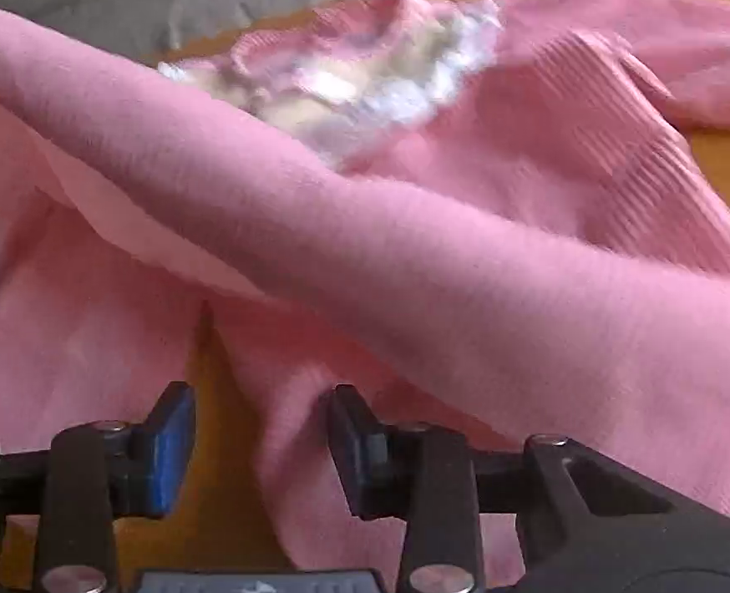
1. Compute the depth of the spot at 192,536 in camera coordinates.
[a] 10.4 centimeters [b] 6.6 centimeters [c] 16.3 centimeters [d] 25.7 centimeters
c
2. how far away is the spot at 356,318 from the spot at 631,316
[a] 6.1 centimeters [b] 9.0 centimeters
a
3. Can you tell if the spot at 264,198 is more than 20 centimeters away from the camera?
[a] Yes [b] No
b
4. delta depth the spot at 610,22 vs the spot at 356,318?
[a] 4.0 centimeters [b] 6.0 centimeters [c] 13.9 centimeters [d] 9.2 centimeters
c
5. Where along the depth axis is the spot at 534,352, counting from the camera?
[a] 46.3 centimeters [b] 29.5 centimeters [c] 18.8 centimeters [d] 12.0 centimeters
d
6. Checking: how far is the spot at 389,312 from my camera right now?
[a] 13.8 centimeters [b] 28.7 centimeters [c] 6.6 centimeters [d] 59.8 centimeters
a
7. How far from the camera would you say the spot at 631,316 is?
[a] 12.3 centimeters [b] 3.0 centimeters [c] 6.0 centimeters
a
